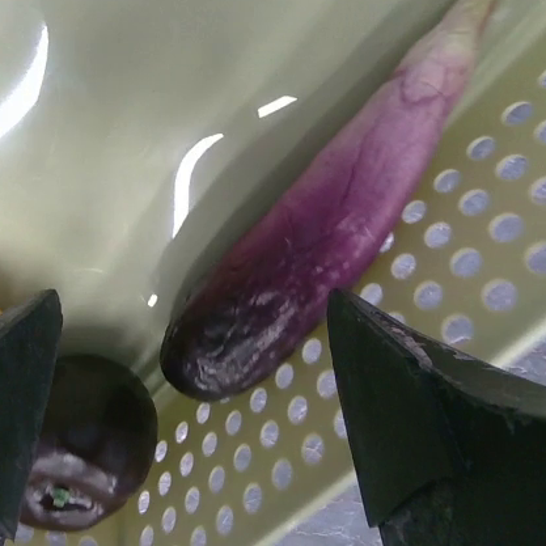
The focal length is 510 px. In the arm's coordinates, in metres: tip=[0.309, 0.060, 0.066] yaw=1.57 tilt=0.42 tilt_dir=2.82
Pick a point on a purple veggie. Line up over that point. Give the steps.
Purple veggie: at (245, 320)
Spot straight below the gripper: (174, 220)
Gap right in the image ≈ 0.020 m
Gap up in the image ≈ -0.020 m
Image right, in the arm's axes = (cos(yaw), sin(yaw)) = (cos(1.57), sin(1.57)) = (0.001, 1.000)
Image up, in the arm's axes = (-sin(yaw), cos(yaw)) = (-1.000, 0.001)
Move = gap right × image right + gap up × image up = 0.020 × (0.001, 1.000) + (-0.020) × (-1.000, 0.001) = (0.020, 0.020) m
Goal = tip + move = (0.309, 0.060) + (0.020, 0.020) = (0.329, 0.080) m
Length of the move = √(0.020² + 0.020²) = 0.028 m
Lined up before moving (within 0.02 m)? 0.028 ≥ 0.02, so no
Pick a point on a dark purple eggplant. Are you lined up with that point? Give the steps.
Dark purple eggplant: at (96, 447)
Spot straight below the gripper: (174, 220)
Gap right in the image ≈ -0.034 m
Gap up in the image ≈ -0.065 m
Image right, in the arm's axes = (cos(yaw), sin(yaw)) = (cos(1.57), sin(1.57)) = (0.001, 1.000)
Image up, in the arm's axes = (-sin(yaw), cos(yaw)) = (-1.000, 0.001)
Move = gap right × image right + gap up × image up = -0.034 × (0.001, 1.000) + (-0.065) × (-1.000, 0.001) = (0.065, -0.034) m
Goal = tip + move = (0.309, 0.060) + (0.065, -0.034) = (0.374, 0.026) m
Length of the move = √(0.065² + (-0.034)²) = 0.073 m
Lined up (within 0.02 m)? 0.073 ≥ 0.02, so no
